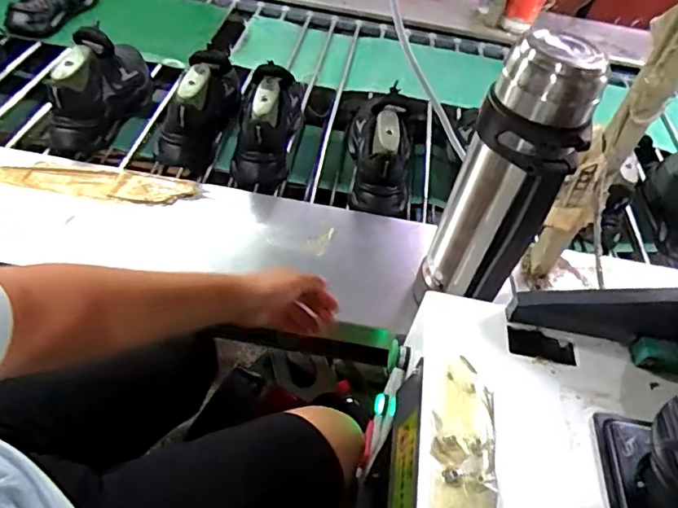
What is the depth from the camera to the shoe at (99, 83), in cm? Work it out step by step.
Edges: (86, 26), (86, 157)
True size parallel to the image plane ≈ 24.1 cm
Apparent size = 157 - 26 = 131 px
Focal length ≈ 520 px
Distance = focal length * true size / apparent size = 520 * 24.1 / 131 = 95.7 cm
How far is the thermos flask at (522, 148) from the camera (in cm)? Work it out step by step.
Edges: (570, 34), (470, 297)
True size parallel to the image plane ≈ 34.1 cm
Apparent size = sqrt((570 - 470)^2 + (297 - 34)^2) = 281 px
Distance = focal length * true size / apparent size = 520 * 34.1 / 281 = 63.1 cm
